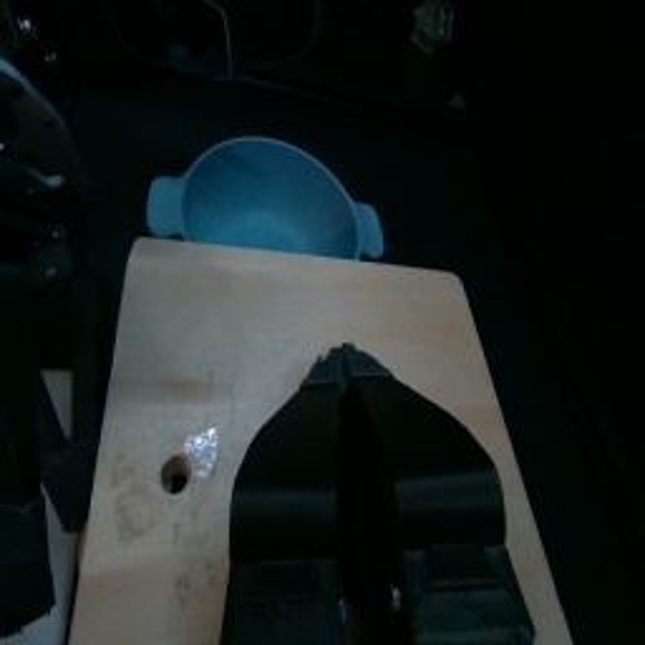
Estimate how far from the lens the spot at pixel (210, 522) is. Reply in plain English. It's roughly 123mm from the lens.
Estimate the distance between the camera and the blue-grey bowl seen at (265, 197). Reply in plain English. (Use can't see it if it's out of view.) Its depth is about 340mm.
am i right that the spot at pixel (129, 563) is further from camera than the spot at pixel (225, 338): no
